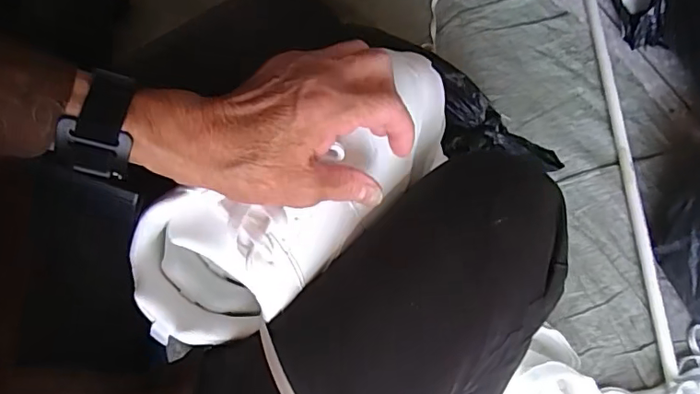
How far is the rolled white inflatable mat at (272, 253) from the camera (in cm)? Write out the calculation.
Edge pixels: (134, 300), (445, 96)
True size ≈ 25.5 cm
Size in pixels = √((445 − 134)² + (300 − 96)²) = 372 px
Focal length ≈ 520 px
Depth = focal length × true size / size in pixels = 520 × 25.5 / 372 = 35.6 cm
